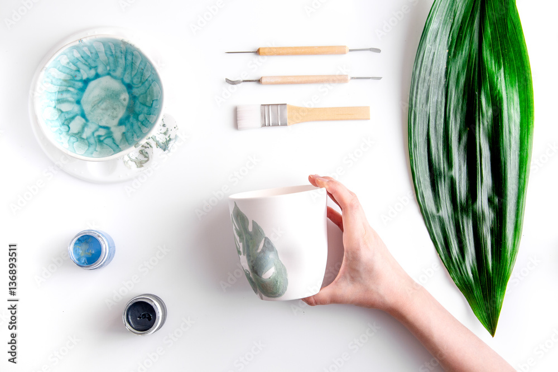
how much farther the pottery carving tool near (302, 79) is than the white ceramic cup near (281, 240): 90mm.
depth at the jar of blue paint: 398mm.
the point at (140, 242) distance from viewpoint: 413mm.
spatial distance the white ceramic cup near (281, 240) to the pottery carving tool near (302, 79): 186mm.
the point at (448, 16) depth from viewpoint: 408mm.
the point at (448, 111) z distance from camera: 410mm.
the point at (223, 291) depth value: 414mm.
